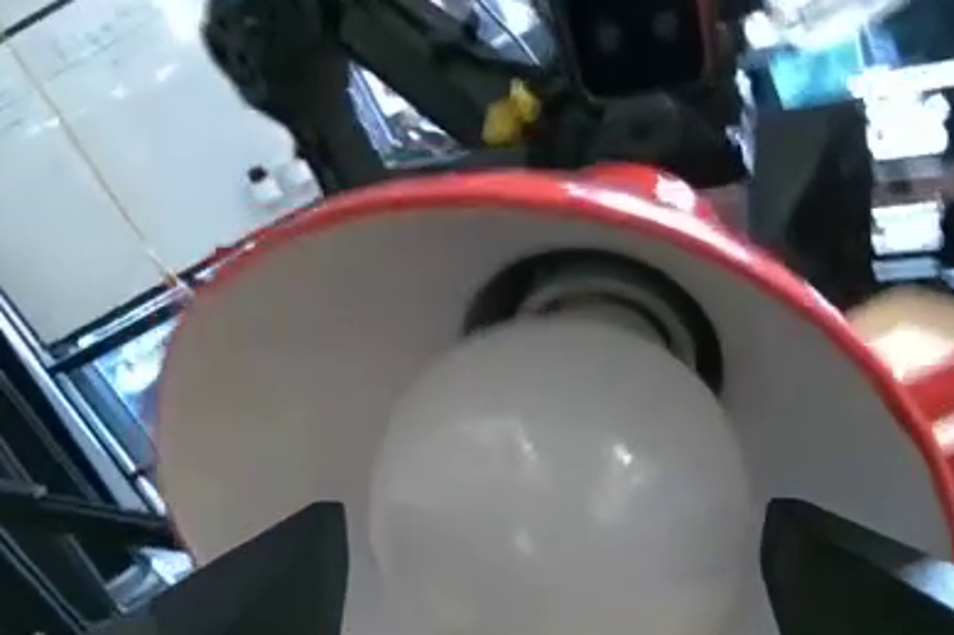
Question: What planar nudge makes the fingers point straight at the lightbulb? [cm] Tell me briefly.
Answer: 0.1 cm to the left and 0.3 cm up to line up with the lightbulb.

